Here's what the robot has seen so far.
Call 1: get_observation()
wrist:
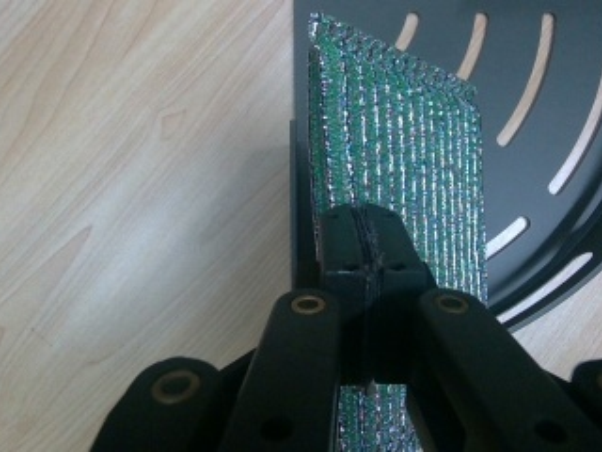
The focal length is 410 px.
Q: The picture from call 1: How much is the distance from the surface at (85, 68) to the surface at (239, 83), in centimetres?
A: 9.0 centimetres.
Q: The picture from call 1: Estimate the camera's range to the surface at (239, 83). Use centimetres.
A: 23.6 centimetres.
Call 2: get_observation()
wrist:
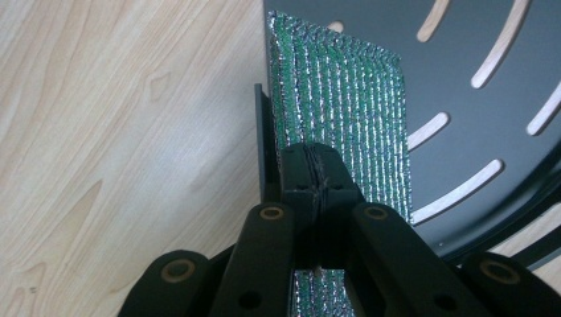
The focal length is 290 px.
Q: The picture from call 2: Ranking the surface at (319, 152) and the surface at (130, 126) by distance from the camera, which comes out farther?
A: The surface at (130, 126).
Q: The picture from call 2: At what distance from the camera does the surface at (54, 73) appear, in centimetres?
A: 18.9 centimetres.
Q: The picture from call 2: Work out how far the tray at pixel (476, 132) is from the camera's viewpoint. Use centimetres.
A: 16.2 centimetres.
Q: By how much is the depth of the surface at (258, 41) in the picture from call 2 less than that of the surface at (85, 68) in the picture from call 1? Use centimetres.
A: 6.5 centimetres.
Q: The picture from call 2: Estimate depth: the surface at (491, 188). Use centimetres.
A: 16.2 centimetres.
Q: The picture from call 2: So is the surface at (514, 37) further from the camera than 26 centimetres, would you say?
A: Nope.
